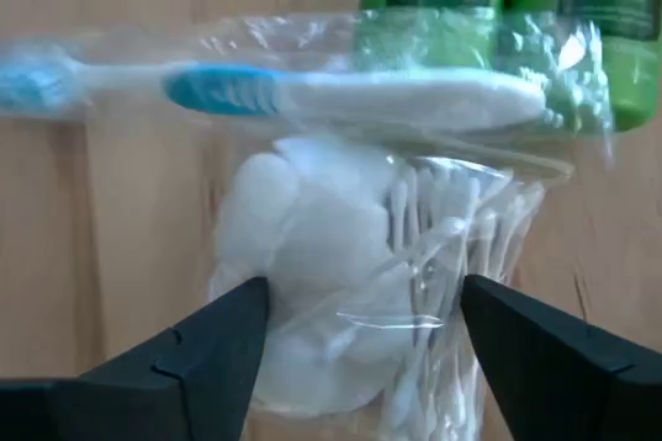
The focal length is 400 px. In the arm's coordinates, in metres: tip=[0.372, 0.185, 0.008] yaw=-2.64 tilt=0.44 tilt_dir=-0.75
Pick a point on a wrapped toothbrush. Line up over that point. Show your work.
Wrapped toothbrush: at (339, 91)
Where the gripper would land: (372, 288)
Offset right in the image: about -0.007 m
Offset up in the image: about 0.046 m
Image right, in the arm's axes = (cos(yaw), sin(yaw)) = (cos(-2.64), sin(-2.64)) = (-0.877, -0.481)
Image up, in the arm's axes = (-sin(yaw), cos(yaw)) = (0.481, -0.877)
Move = offset right * image right + offset up * image up = -0.007 * (-0.877, -0.481) + 0.046 * (0.481, -0.877) = (0.028, -0.037) m
Target = tip + move = (0.372, 0.185) + (0.028, -0.037) = (0.400, 0.148) m
Distance to move = sqrt(0.028^2 + (-0.037)^2) = 0.046 m
Lined up already (within 0.02 m)? 0.046 >= 0.02, so no
